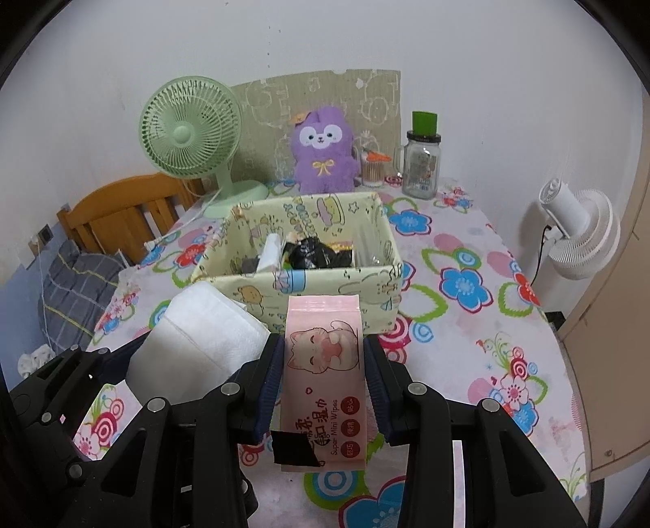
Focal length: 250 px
Question: Okay, the surface at (188, 325) versus the cartoon-printed storage box at (365, 292): which one's closer to the camera?
Answer: The surface at (188, 325).

Question: Please verify whether the lens is less than 10 cm from the surface at (194, 417). Write 1 for yes and 0 for no.
Answer: 1

Question: Please determine whether the surface at (289, 374) is closer to the camera than the surface at (479, 193). Write 1 for yes and 0 for no.
Answer: 1

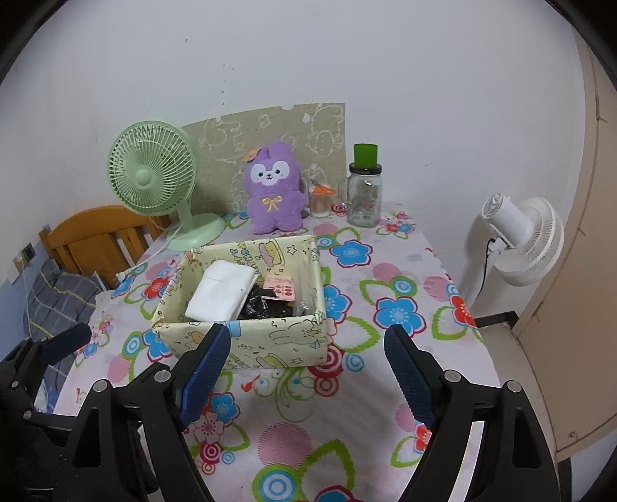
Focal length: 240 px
Question: Okay, the surface at (412, 318) versus the box at (246, 343): which one's closer to the camera?
Answer: The box at (246, 343).

Question: Please verify whether the lens is less than 20 cm from the surface at (374, 195). Write 1 for yes and 0 for no.
Answer: 0

Question: Please determine whether the surface at (308, 112) is closer to the camera than the surface at (418, 357). Write 1 for yes and 0 for no.
Answer: 0

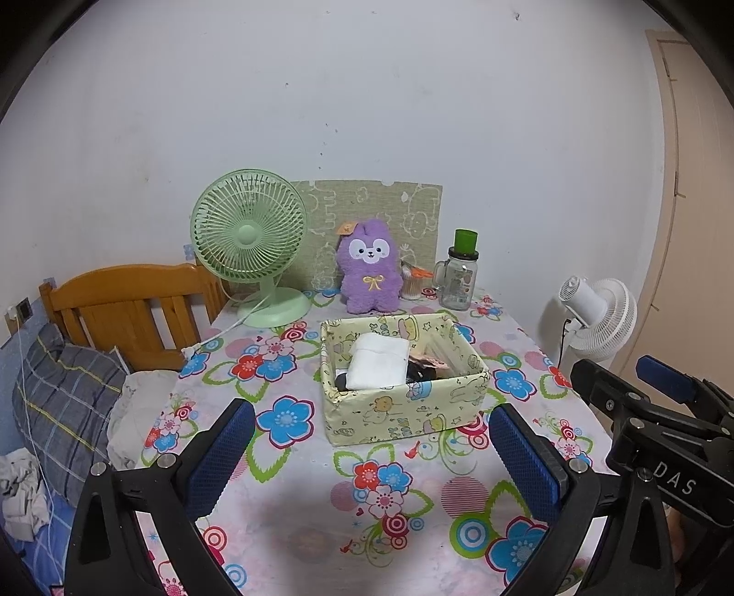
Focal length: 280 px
Question: Okay, the green fan at (250, 234) versus the white fan at (596, 316): which one's closer to the camera?
Answer: The green fan.

Question: Please verify whether the lens is less than 40 cm from the surface at (321, 559). Write 1 for yes and 0 for no.
Answer: 1

Question: Please determine whether the fabric box at (404, 404) is closer to the camera than the patterned board at (413, 215). Write 1 for yes and 0 for no.
Answer: 1

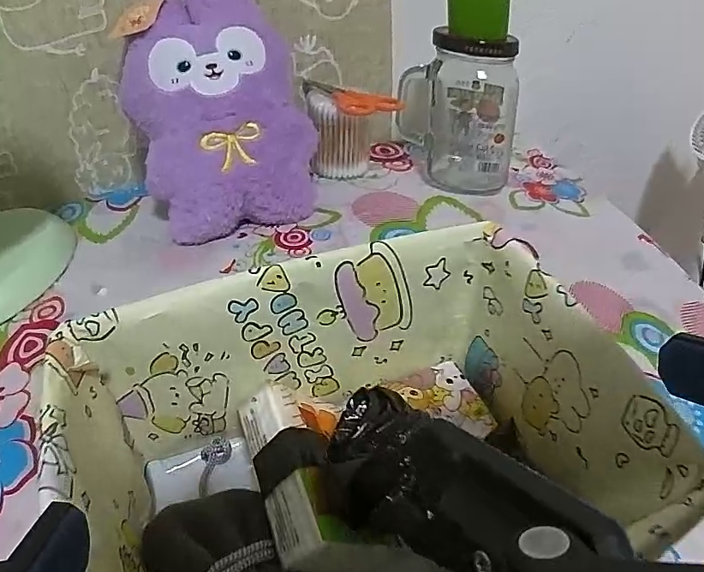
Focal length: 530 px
Question: Okay, the surface at (373, 2) versus the green-edged packet at (300, 519): which one's closer to the camera?
Answer: The green-edged packet at (300, 519).

Question: Please verify whether the lens is less than 10 cm from the pale flat pack at (193, 472). Write 1 for yes and 0 for no.
Answer: 0

Question: Please determine whether the surface at (149, 414) is closer to the camera than the surface at (33, 2). Write 1 for yes and 0 for no.
Answer: 1

